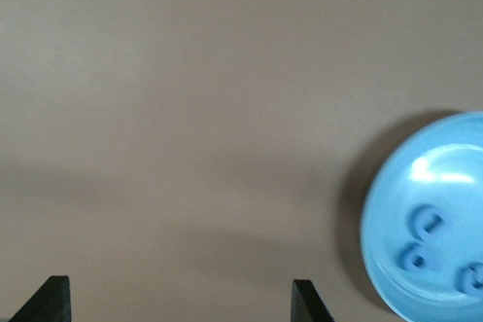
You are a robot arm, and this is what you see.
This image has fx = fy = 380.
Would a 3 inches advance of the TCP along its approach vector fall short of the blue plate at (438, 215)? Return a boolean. true
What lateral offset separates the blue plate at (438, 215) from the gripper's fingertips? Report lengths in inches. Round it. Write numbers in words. nine inches right
